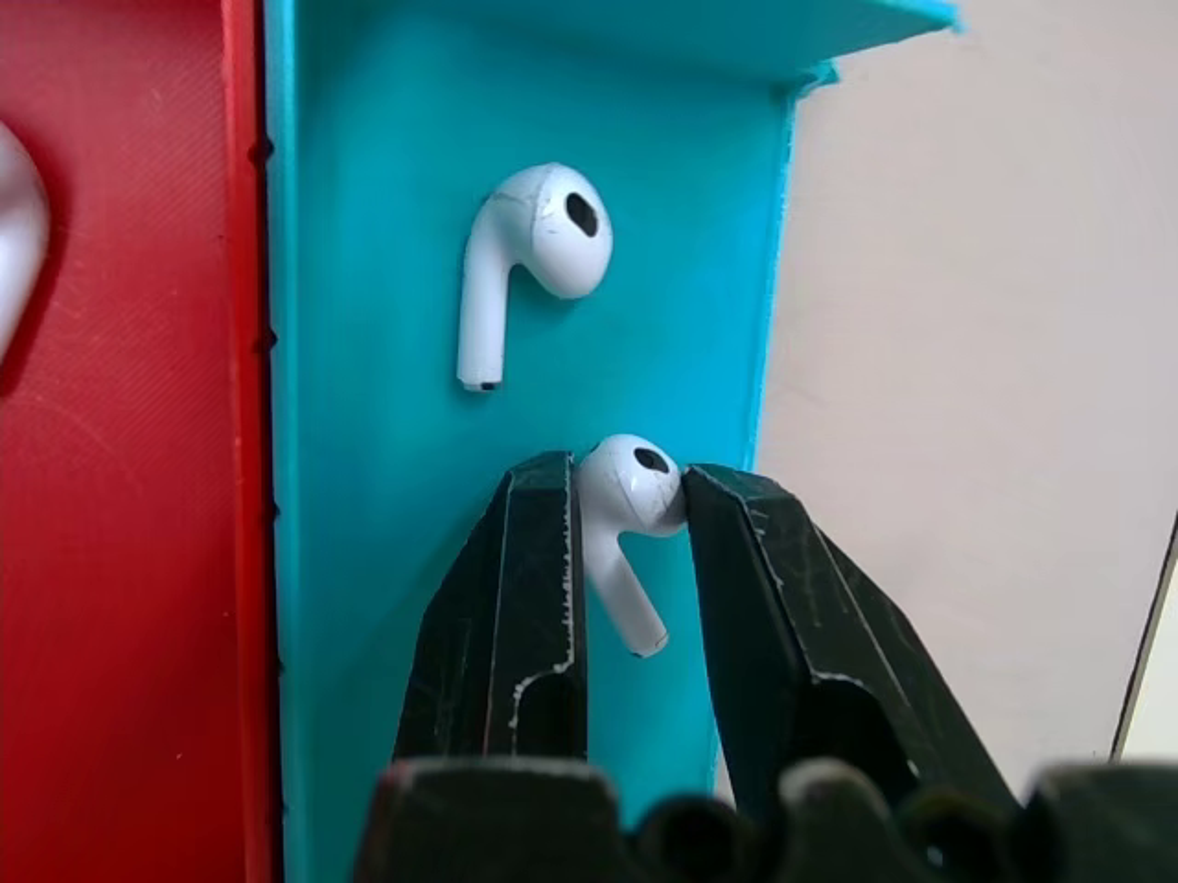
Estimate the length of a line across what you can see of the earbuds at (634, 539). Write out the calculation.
True size ≈ 3.4 cm
Edges: (626, 435), (643, 657)
Size in pixels = √((643 − 626)² + (657 − 435)²) = 223 px
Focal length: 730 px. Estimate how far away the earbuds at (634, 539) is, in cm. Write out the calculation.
Depth = focal length × true size / size in pixels = 730 × 3.4 / 223 = 11.1 cm
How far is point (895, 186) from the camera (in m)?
0.125
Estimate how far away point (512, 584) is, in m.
0.067
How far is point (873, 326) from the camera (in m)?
0.130
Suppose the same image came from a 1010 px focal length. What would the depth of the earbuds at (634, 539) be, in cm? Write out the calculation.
Depth = focal length × true size / size in pixels = 1010 × 3.4 / 223 = 15.4 cm
